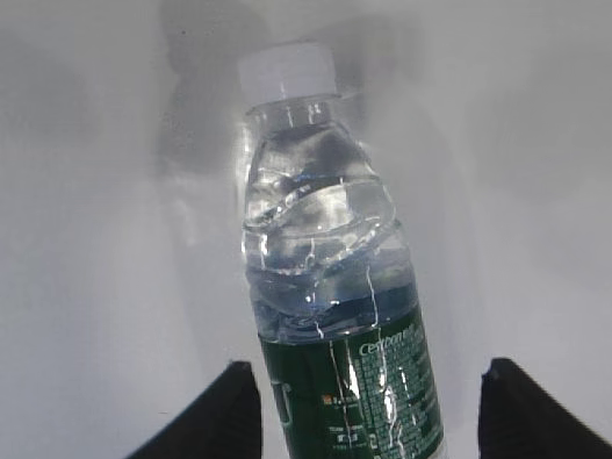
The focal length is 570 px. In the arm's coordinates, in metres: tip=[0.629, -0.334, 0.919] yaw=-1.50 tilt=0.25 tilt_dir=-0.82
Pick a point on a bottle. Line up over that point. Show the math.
Bottle: pixel (343, 360)
Where the gripper would land: (324, 282)
Error right in the image ≈ 0.005 m
Error up in the image ≈ -0.025 m
Image right, in the arm's axes = (cos(yaw), sin(yaw)) = (cos(-1.50), sin(-1.50)) = (0.071, -0.997)
Image up, in the arm's axes = (-sin(yaw), cos(yaw)) = (0.997, 0.071)
Move = error right · image right + error up · image up = 0.005 · (0.071, -0.997) + (-0.025) · (0.997, 0.071) = (-0.025, -0.007) m
Target = tip + move = (0.629, -0.334) + (-0.025, -0.007) = (0.604, -0.341) m
Length of the move = √((-0.025)² + (-0.007)²) = 0.026 m
Lined up before moving (within 0.02 m)? 0.026 ≥ 0.02, so no
